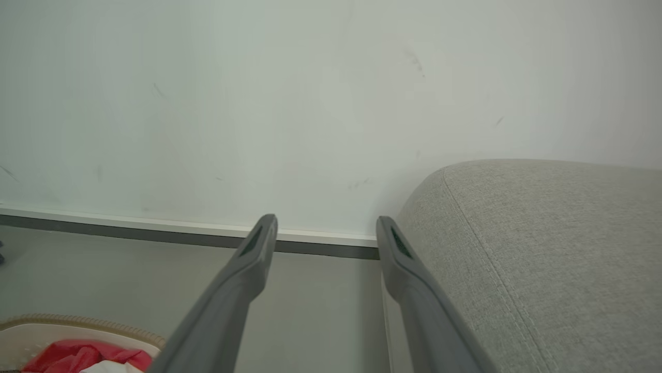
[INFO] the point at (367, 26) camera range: 35.6cm
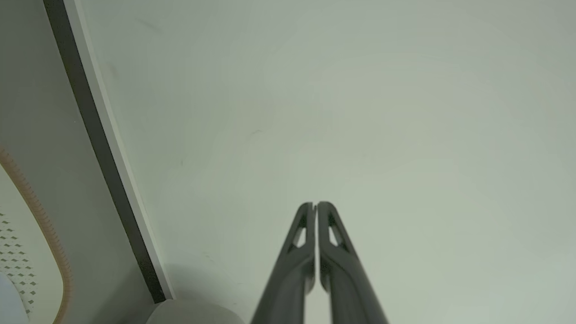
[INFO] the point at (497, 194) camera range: 61.7cm
